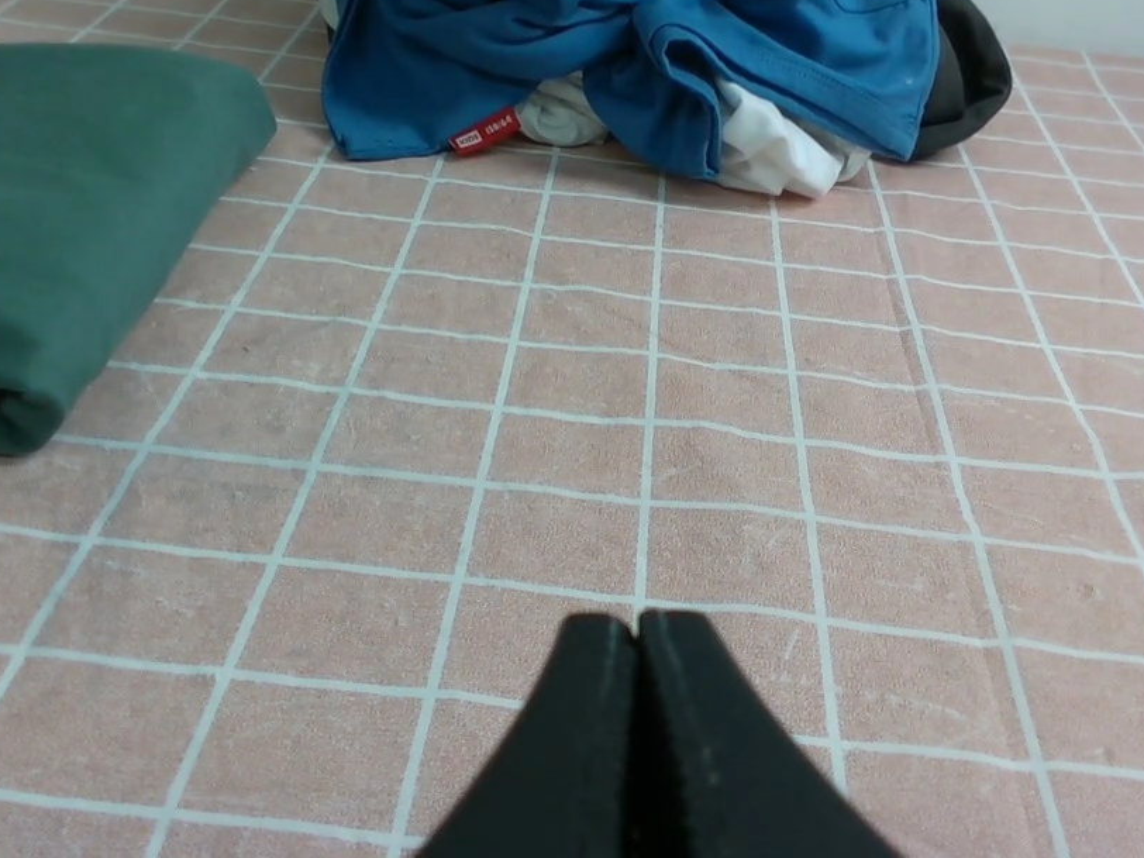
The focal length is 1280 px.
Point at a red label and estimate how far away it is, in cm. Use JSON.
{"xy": [495, 130], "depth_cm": 55.5}
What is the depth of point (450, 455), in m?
0.382
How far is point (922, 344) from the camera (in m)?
0.461
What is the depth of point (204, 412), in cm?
38.7
